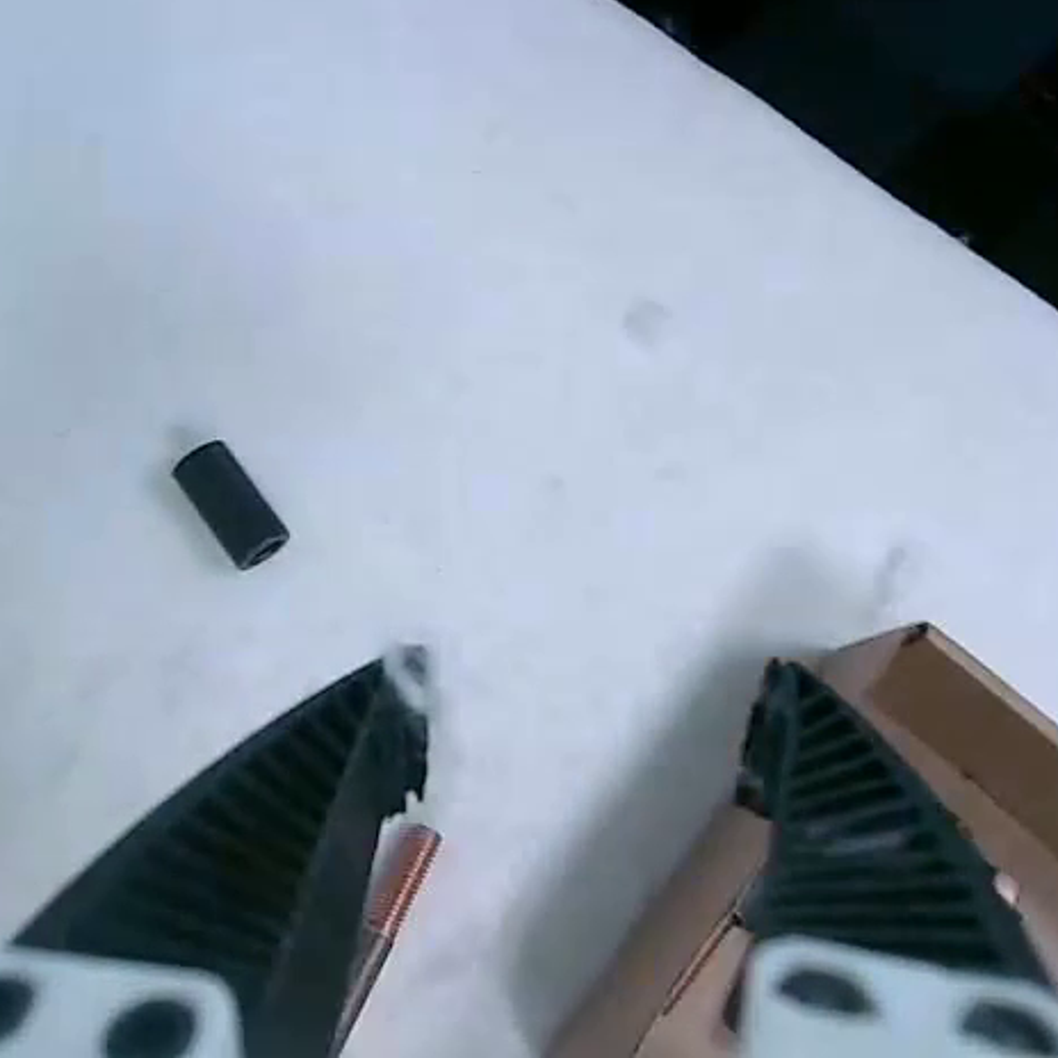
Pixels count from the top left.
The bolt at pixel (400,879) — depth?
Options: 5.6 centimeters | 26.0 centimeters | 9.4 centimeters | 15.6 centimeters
26.0 centimeters
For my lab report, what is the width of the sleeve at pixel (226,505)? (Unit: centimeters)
1.6 centimeters
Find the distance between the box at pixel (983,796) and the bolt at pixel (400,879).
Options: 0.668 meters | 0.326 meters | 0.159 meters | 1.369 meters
0.159 meters
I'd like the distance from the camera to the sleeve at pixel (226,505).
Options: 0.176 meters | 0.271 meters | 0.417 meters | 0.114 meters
0.271 meters
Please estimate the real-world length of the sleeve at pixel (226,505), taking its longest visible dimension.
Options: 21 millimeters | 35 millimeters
35 millimeters
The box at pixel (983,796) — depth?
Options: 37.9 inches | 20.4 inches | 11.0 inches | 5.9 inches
11.0 inches
